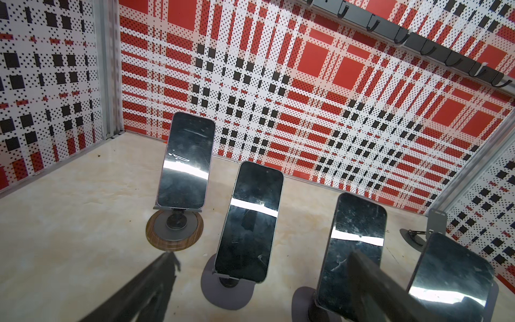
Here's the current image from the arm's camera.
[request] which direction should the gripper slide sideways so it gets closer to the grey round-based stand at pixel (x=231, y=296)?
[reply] Left
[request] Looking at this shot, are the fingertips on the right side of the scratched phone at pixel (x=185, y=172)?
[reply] Yes
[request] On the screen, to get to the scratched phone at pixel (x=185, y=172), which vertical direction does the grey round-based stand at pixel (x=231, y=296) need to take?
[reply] Up
